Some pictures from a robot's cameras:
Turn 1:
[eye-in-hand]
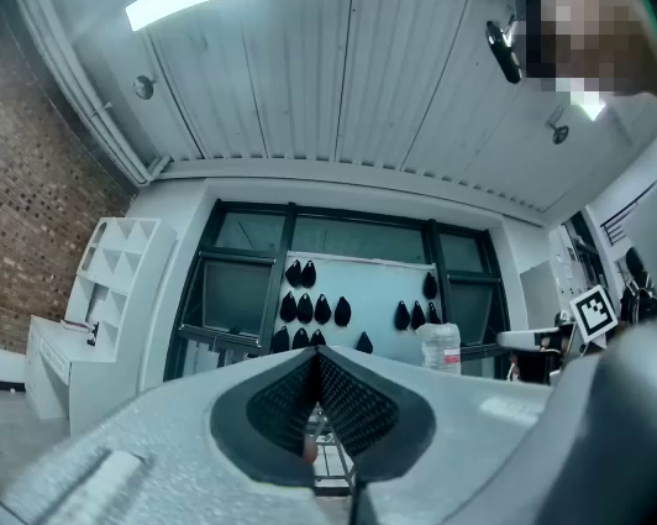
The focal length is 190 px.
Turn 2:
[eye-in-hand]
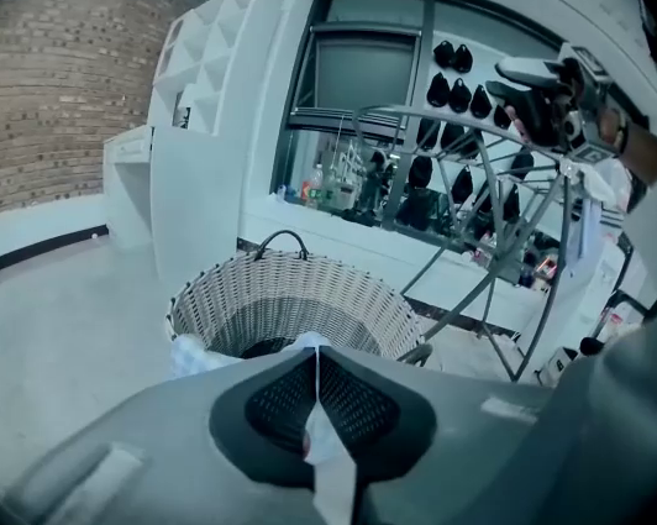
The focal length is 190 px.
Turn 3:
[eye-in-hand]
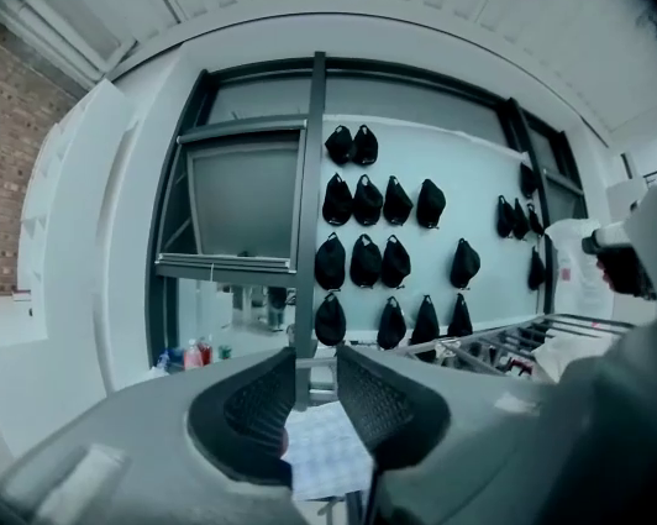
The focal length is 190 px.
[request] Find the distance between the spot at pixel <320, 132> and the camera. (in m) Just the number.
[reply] 0.85
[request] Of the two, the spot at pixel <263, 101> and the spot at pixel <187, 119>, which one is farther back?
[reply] spot at pixel <263, 101>
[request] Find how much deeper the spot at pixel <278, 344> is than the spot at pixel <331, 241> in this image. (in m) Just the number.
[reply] 0.18
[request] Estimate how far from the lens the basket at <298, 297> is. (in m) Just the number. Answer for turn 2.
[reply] 0.53
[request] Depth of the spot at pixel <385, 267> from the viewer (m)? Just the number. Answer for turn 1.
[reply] 1.96
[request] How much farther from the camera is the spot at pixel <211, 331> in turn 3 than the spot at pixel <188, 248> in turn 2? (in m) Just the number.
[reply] 0.21
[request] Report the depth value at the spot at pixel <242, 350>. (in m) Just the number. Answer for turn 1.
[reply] 1.46
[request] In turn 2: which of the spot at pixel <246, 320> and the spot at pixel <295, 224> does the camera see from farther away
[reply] spot at pixel <295, 224>
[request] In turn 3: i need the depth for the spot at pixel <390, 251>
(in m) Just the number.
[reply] 0.88
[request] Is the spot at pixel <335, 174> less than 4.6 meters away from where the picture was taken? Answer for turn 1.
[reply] yes
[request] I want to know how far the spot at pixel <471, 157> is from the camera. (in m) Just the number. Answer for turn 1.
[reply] 1.60
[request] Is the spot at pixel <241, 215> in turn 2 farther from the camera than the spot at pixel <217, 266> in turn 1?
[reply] no
